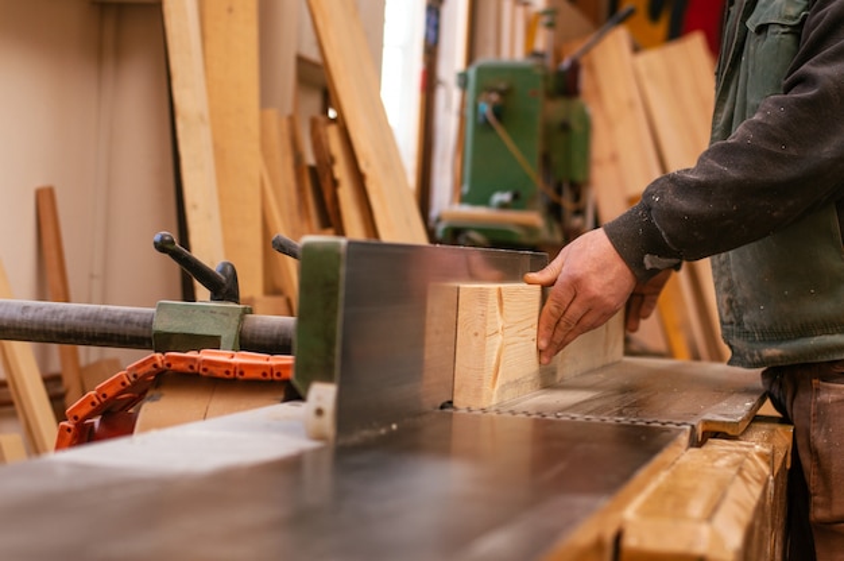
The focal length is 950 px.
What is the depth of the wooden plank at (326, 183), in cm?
308.6
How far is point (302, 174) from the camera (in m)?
3.137
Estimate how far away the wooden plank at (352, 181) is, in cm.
303.5
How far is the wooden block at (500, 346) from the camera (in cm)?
131.5
